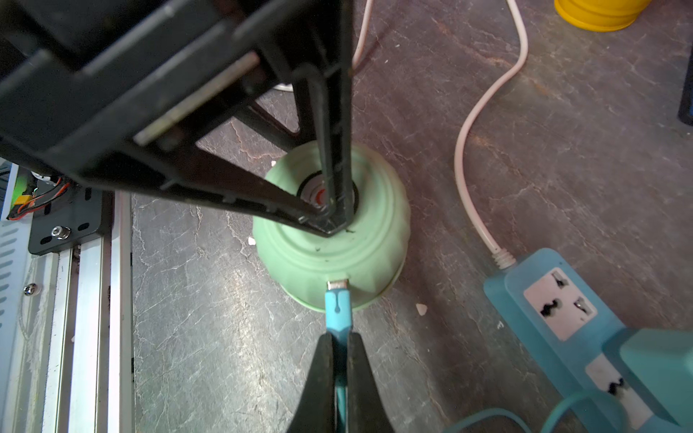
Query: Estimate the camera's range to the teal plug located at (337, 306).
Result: 9.6 cm.
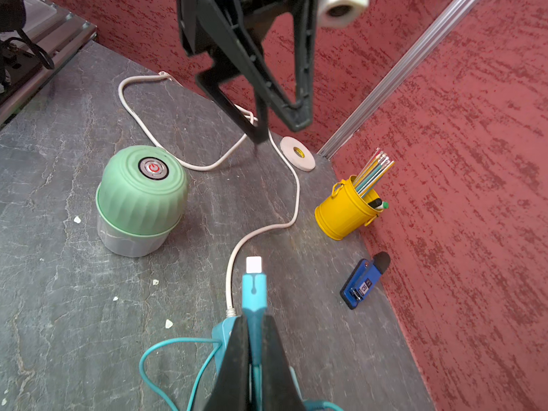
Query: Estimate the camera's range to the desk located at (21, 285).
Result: 20.1 cm.
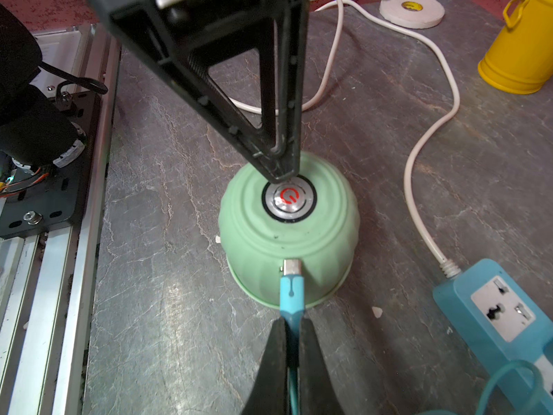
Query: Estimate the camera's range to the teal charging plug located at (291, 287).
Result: 9.9 cm.
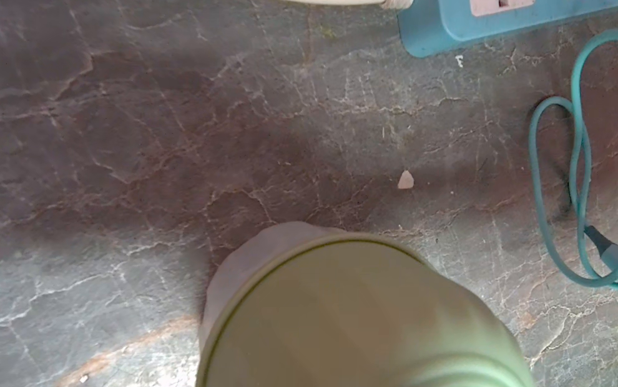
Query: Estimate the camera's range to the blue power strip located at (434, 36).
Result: 17.3 cm.
